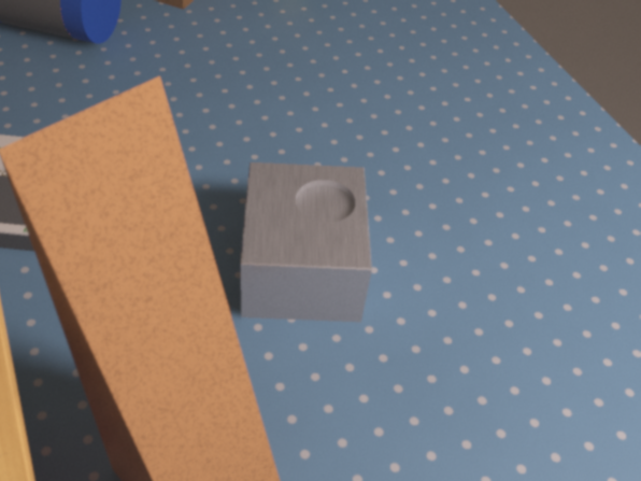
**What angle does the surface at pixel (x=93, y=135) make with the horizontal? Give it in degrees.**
72°

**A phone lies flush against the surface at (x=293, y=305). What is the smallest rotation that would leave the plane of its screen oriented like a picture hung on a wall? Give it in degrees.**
0°

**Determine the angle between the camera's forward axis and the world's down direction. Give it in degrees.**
43°

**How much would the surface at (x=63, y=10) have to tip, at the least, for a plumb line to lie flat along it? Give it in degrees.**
11°

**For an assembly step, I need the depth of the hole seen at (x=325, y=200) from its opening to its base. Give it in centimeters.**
0.3 centimetres

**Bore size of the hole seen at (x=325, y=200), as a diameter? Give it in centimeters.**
2.9 centimetres

